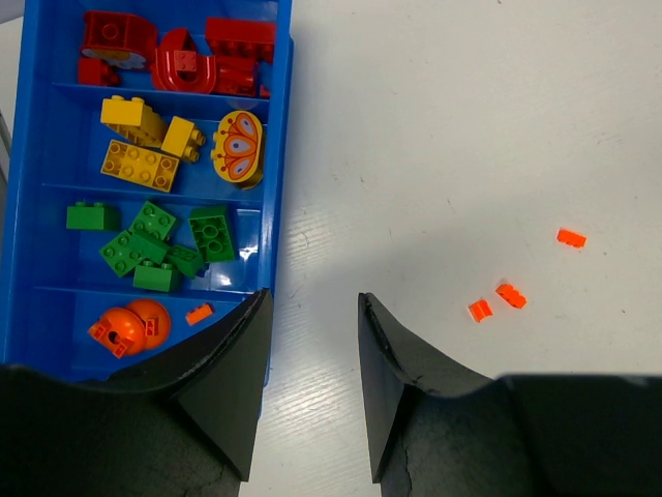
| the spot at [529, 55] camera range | 395 millimetres |
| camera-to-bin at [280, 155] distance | 330 millimetres |
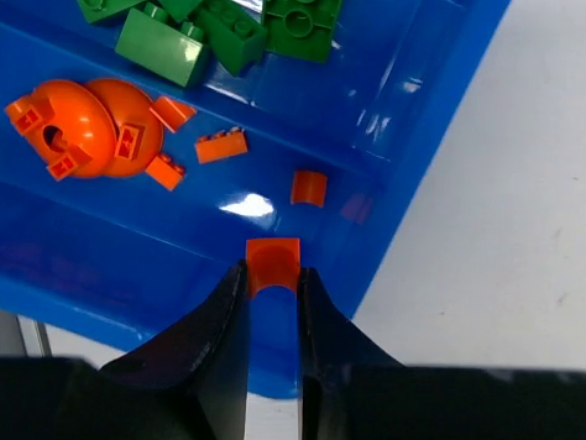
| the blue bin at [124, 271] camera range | 211 millimetres |
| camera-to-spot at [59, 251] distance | 206 millimetres |
